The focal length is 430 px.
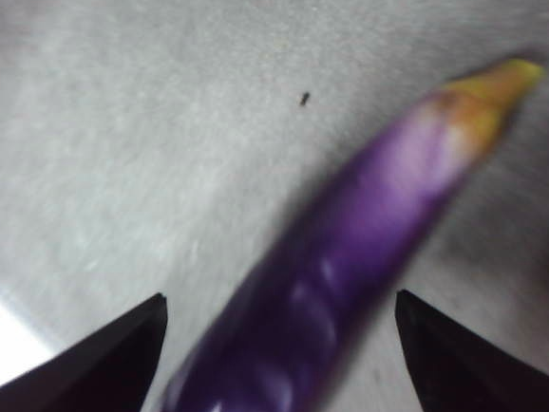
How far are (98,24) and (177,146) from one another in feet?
0.20

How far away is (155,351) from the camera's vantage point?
0.369ft

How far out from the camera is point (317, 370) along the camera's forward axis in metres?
0.13

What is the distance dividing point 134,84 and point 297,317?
0.11 metres

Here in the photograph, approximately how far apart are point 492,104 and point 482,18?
0.03 meters

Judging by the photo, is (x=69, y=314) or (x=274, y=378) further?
(x=69, y=314)

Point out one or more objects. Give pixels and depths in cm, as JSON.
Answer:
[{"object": "eggplant", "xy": [350, 261], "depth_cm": 13.2}]

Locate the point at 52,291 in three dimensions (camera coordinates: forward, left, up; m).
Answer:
(0.194, 0.099, -0.038)

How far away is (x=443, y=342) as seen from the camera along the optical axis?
9.1cm

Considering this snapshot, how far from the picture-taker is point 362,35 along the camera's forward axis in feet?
0.47

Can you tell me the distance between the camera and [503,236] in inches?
5.35

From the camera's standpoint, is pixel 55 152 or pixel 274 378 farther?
pixel 55 152

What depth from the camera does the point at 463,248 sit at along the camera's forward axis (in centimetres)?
14.0

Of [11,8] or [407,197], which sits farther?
[11,8]

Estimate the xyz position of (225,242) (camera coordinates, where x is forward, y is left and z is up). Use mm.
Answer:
(166, 19, -14)

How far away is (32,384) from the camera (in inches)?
3.02

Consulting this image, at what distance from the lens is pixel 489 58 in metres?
0.13

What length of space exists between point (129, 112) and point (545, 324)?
0.17 m
